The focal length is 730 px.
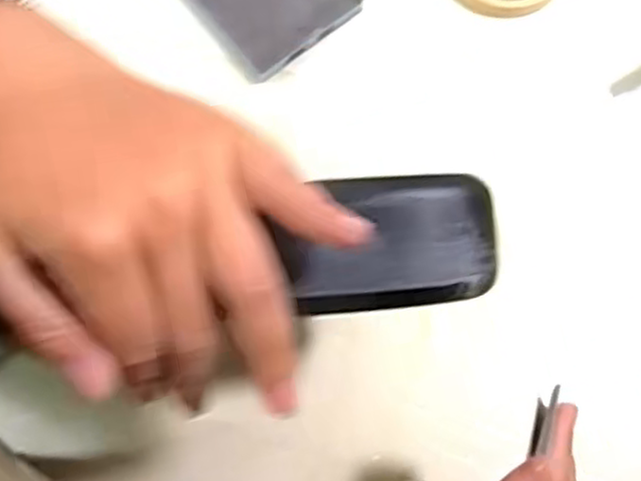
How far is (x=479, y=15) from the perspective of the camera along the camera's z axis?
55.7 centimetres

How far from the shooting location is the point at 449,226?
0.772 feet

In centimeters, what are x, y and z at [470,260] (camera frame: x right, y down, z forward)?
(4.9, 0.6, 23.9)

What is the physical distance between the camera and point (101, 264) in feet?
0.690

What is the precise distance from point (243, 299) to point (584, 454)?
39.0cm

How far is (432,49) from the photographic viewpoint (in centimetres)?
56.2

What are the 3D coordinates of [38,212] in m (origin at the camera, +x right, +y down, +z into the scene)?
(-0.080, -0.008, 0.213)

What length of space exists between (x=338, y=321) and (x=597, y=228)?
0.216 m

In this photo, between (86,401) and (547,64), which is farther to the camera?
(547,64)

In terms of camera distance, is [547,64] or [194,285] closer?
[194,285]

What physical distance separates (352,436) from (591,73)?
12.64 inches

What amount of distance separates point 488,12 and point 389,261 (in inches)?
15.26

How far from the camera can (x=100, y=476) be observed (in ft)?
1.598

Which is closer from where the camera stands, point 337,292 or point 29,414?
point 337,292

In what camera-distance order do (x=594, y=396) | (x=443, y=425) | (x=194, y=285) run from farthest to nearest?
(x=594, y=396)
(x=443, y=425)
(x=194, y=285)

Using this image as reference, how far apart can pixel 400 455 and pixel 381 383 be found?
4.8cm

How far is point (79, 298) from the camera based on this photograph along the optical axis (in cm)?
21.8

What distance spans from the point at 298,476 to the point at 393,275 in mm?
296

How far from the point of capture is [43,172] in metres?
0.216

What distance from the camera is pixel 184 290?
22.3 cm

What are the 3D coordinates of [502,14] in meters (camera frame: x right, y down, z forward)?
(0.140, -0.173, 0.554)

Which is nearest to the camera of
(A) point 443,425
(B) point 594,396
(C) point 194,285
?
(C) point 194,285

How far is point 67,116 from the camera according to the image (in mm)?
227
